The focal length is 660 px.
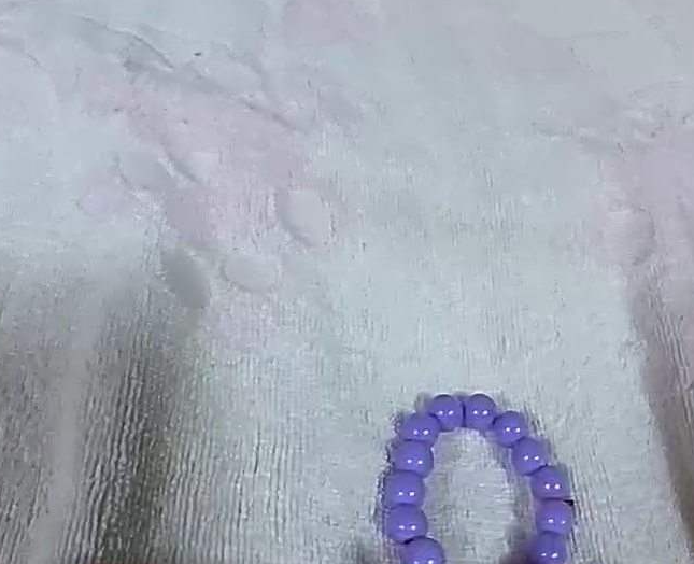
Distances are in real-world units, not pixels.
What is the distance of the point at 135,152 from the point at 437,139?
0.10 meters

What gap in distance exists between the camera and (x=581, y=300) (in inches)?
7.19

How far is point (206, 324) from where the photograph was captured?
0.17 metres

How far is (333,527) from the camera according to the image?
13.5cm

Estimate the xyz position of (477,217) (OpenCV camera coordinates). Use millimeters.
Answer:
(40, -20, 198)

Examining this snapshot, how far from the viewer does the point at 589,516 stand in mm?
144

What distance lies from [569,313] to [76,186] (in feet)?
0.49

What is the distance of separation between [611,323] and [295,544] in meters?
0.11

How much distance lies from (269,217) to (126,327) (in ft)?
0.18

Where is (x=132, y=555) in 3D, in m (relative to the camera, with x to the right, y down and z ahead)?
(-0.044, 0.057, 0.124)

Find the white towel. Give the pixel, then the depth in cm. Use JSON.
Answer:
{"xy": [210, 109], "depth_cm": 21.6}

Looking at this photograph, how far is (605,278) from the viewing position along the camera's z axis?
18.8 cm

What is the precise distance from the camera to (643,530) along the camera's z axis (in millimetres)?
143

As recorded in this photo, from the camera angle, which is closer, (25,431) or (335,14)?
(25,431)

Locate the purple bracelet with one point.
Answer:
(473, 507)

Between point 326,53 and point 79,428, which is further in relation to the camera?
point 326,53

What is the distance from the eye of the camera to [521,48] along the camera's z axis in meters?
0.27

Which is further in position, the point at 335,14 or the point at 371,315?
the point at 335,14

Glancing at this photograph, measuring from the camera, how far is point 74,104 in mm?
215
